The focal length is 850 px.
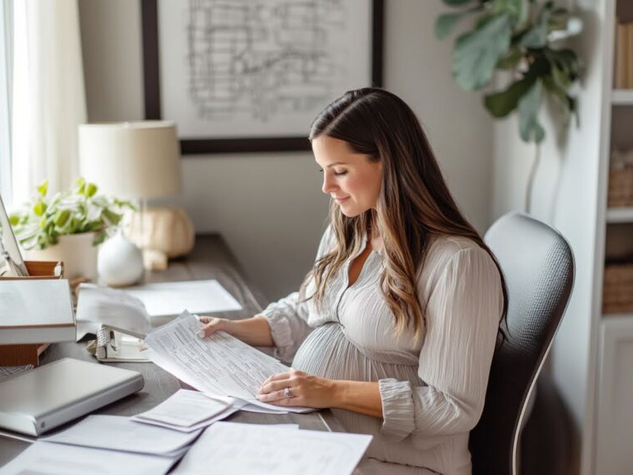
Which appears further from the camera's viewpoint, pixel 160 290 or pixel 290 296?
pixel 160 290

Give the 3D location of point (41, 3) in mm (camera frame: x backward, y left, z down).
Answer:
(-2458, 792, -674)

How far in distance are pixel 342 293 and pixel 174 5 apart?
5.17 ft

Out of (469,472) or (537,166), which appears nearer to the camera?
(469,472)

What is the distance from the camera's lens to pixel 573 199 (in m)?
2.63

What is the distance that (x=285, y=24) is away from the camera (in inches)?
115

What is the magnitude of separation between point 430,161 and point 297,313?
481 mm

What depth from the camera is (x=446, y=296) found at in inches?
55.6

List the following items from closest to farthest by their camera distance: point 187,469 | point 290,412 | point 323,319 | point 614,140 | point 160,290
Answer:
point 187,469 < point 290,412 < point 323,319 < point 160,290 < point 614,140

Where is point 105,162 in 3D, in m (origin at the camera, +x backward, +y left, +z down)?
(-2.40, 0.60, -0.21)

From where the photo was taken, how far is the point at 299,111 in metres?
3.00

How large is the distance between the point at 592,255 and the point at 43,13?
1.76m

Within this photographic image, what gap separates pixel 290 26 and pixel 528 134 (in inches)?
35.6

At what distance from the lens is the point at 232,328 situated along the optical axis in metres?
1.72

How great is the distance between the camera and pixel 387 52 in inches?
120

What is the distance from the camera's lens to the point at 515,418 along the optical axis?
5.01ft

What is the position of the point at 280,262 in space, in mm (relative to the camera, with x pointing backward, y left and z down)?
(-3107, 133, 93)

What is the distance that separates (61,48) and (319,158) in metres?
1.36

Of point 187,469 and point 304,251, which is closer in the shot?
point 187,469

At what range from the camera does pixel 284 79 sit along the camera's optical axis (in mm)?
2964

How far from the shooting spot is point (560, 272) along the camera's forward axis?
1.48 meters

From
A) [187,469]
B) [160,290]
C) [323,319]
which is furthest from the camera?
[160,290]

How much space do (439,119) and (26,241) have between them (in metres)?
1.66
